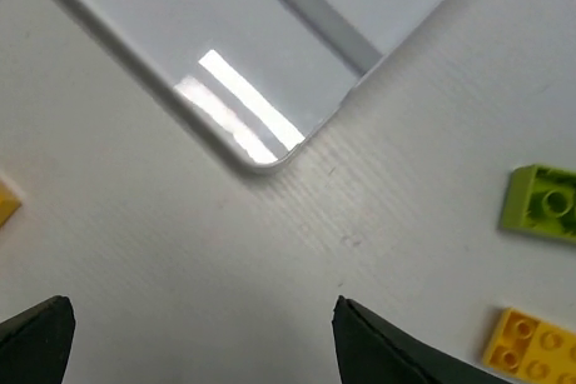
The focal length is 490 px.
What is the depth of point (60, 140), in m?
0.27
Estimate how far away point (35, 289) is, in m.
0.27
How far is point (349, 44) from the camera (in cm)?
25.4
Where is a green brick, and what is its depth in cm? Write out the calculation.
Pixel: (552, 203)
Edges: (561, 238), (574, 171)
Span in the image = sqrt((574 - 561)^2 + (238 - 171)^2) = 68 px
Actual span: about 3.2 cm
Depth = focal length * actual span / span in the image = 490 * 3.2 / 68 = 23.1 cm
